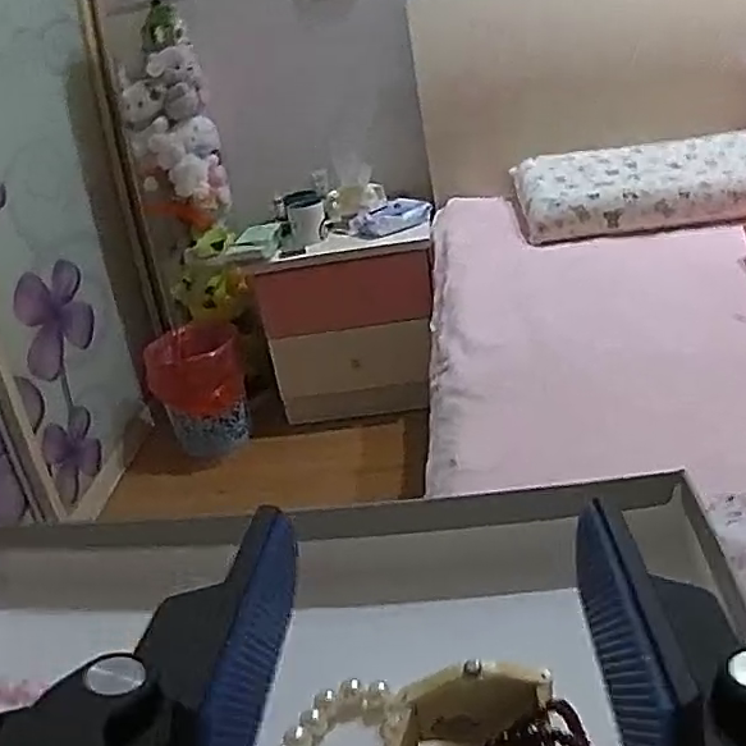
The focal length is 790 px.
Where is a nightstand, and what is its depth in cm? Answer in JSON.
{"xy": [349, 303], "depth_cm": 189.5}
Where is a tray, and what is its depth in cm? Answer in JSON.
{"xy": [407, 591], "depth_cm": 30.1}
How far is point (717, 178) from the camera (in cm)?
165.2
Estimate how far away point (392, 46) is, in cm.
201.6
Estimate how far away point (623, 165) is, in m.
1.812
